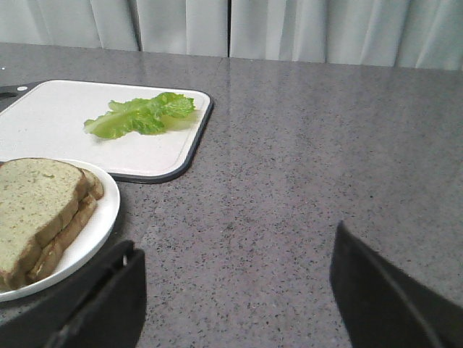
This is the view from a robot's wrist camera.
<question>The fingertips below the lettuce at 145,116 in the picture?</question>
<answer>Yes.</answer>
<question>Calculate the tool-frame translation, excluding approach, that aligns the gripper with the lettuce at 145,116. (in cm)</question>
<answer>The gripper should go 12 centimeters left and 4 centimeters down.</answer>
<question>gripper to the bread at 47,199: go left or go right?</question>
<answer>Easy: left.</answer>
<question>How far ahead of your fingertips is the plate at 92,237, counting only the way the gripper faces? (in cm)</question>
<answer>The plate at 92,237 is 20 centimeters ahead.</answer>
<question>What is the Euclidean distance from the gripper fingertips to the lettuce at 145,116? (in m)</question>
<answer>0.42 meters away.</answer>
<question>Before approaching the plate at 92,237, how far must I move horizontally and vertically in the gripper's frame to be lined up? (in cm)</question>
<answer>To center the plate at 92,237 on the tool axis, the gripper moves 13 centimeters left and 11 centimeters down.</answer>
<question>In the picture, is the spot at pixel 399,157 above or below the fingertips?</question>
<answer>In the picture, the spot at pixel 399,157 is above the fingertips.</answer>
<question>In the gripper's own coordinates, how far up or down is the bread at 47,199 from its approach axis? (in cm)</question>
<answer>In the gripper's frame, the vertical correction needed to align with the bread at 47,199 is 8 centimeters down.</answer>
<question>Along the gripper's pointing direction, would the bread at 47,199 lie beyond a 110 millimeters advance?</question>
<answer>Yes.</answer>
